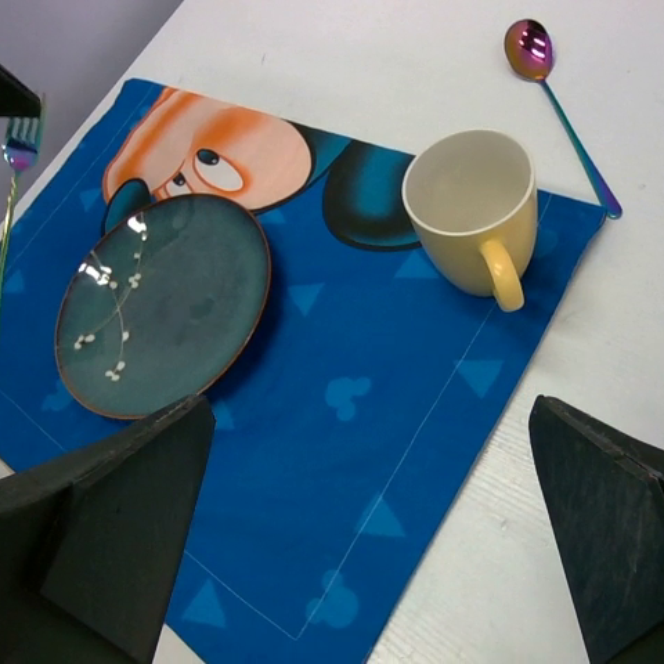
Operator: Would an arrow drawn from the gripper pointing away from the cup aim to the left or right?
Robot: left
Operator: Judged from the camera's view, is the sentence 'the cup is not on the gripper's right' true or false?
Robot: false
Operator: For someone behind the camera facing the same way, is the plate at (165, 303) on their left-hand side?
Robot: yes
